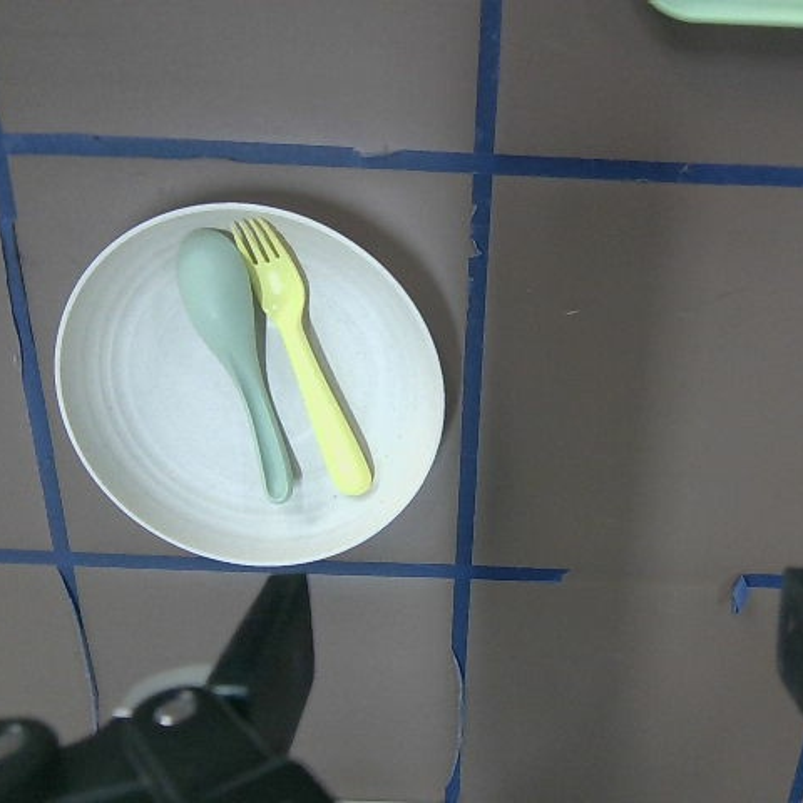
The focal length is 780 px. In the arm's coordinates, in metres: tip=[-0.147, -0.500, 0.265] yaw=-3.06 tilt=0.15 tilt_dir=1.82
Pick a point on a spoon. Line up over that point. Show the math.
Spoon: pixel (211, 271)
Going straight down, the gripper lands at: (506, 294)
Offset right in the picture ≈ -0.145 m
Offset up in the picture ≈ 0.020 m
Picture right, in the arm's axes = (cos(yaw), sin(yaw)) = (cos(-3.06), sin(-3.06)) = (-0.997, -0.082)
Picture up, in the arm's axes = (-sin(yaw), cos(yaw)) = (0.082, -0.997)
Move = offset right × picture right + offset up × picture up = -0.145 × (-0.997, -0.082) + 0.020 × (0.082, -0.997) = (0.146, -0.008) m
Target = tip + move = (-0.147, -0.500) + (0.146, -0.008) = (-0.001, -0.508) m
Distance to move = √(0.146² + (-0.008)²) = 0.146 m
Lined up to begin with (within 0.02 m)? 0.146 ≥ 0.02, so no
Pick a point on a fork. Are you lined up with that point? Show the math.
Fork: pixel (278, 283)
Going straight down, the gripper lands at: (506, 294)
Offset right in the picture ≈ -0.115 m
Offset up in the picture ≈ 0.011 m
Picture right, in the arm's axes = (cos(yaw), sin(yaw)) = (cos(-3.06), sin(-3.06)) = (-0.997, -0.082)
Picture up, in the arm's axes = (-sin(yaw), cos(yaw)) = (0.082, -0.997)
Move = offset right × picture right + offset up × picture up = -0.115 × (-0.997, -0.082) + 0.011 × (0.082, -0.997) = (0.116, -0.002) m
Target = tip + move = (-0.147, -0.500) + (0.116, -0.002) = (-0.031, -0.502) m
Distance to move = √(0.116² + (-0.002)²) = 0.116 m
Lined up (within 0.02 m)? 0.116 ≥ 0.02, so no
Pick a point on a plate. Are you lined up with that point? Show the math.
Plate: pixel (151, 409)
Going straight down, the gripper lands at: (506, 294)
Offset right in the picture ≈ -0.195 m
Offset up in the picture ≈ -0.058 m
Picture right, in the arm's axes = (cos(yaw), sin(yaw)) = (cos(-3.06), sin(-3.06)) = (-0.997, -0.082)
Picture up, in the arm's axes = (-sin(yaw), cos(yaw)) = (0.082, -0.997)
Move = offset right × picture right + offset up × picture up = -0.195 × (-0.997, -0.082) + (-0.058) × (0.082, -0.997) = (0.190, 0.074) m
Target = tip + move = (-0.147, -0.500) + (0.190, 0.074) = (0.043, -0.426) m
Distance to move = √(0.190² + 0.074²) = 0.204 m
Lined up (within 0.02 m)? 0.204 ≥ 0.02, so no
